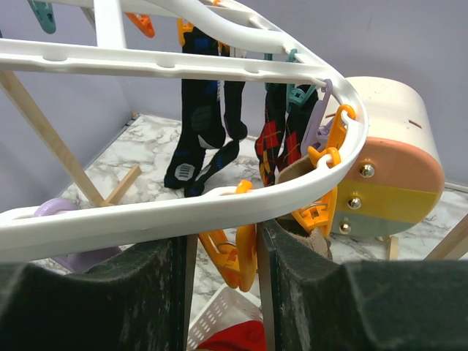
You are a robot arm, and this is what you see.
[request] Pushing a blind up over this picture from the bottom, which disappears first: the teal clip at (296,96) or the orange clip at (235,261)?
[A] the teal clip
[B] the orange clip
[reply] [B]
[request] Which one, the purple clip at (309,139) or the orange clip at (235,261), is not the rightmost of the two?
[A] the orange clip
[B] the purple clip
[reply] [A]
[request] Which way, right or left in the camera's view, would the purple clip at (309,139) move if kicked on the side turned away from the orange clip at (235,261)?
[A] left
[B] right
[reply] [A]
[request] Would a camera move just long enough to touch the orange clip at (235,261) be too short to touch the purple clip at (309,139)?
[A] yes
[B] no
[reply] [A]
